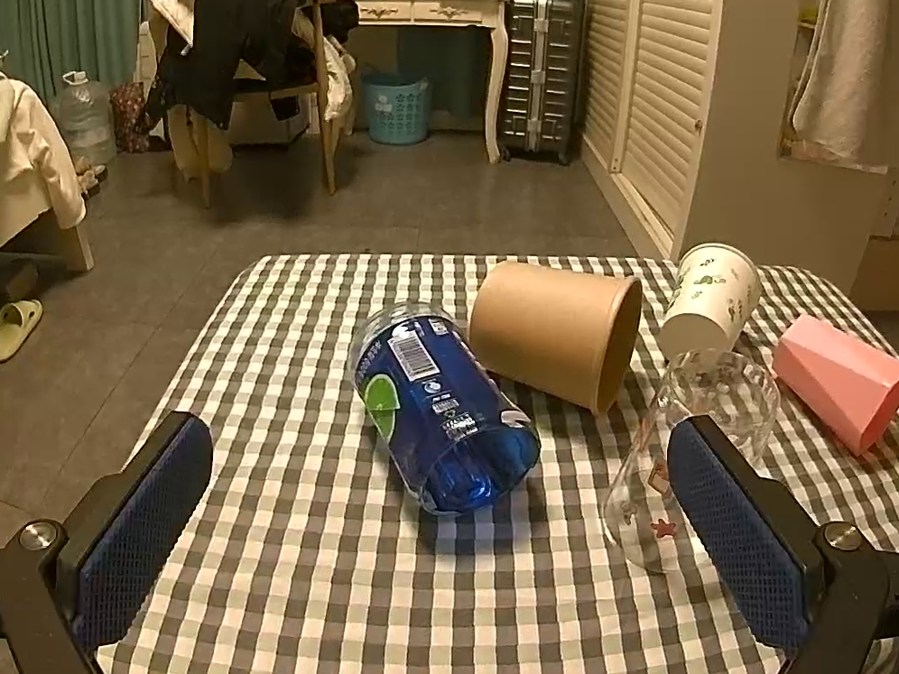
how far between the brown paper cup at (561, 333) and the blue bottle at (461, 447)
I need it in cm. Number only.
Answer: 9.4
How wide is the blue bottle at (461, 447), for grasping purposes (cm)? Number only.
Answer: 6.0
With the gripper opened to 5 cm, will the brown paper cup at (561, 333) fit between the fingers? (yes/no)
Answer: No.
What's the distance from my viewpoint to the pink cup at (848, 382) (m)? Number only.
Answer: 0.272
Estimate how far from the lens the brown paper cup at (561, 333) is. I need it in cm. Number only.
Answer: 29.6
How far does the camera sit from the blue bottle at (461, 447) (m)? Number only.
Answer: 0.234
